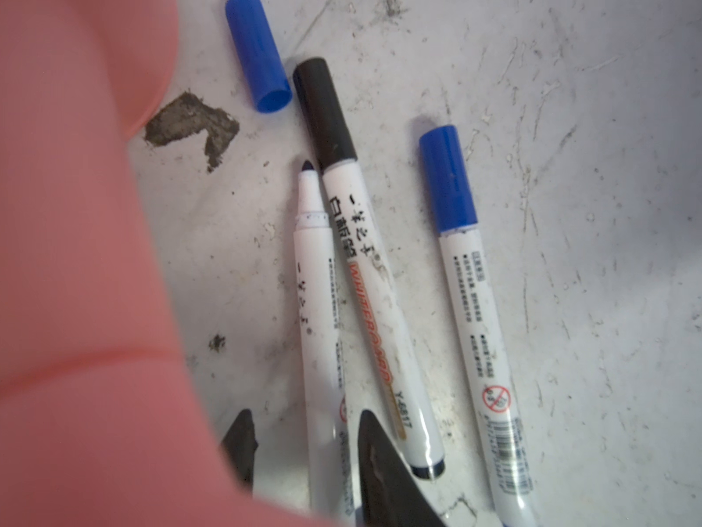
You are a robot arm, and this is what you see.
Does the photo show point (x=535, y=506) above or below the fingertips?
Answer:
below
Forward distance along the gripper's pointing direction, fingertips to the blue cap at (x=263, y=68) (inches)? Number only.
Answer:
2.1
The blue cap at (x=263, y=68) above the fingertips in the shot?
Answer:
yes
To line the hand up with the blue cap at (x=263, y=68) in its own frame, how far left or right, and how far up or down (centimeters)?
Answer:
left: 1.4 / up: 9.7
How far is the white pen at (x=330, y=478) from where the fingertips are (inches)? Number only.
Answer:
0.8
